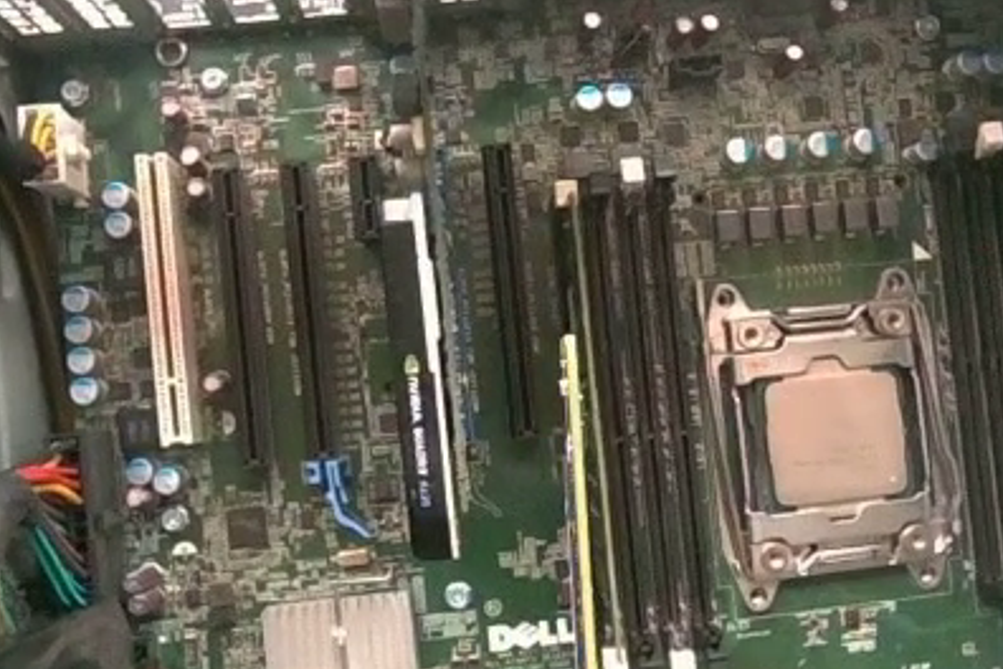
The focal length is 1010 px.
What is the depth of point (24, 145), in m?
0.263
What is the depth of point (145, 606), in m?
0.290
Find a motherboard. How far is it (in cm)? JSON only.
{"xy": [692, 432], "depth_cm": 31.4}
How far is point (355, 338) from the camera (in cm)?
30.9
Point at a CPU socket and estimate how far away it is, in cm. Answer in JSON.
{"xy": [837, 465], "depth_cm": 31.2}
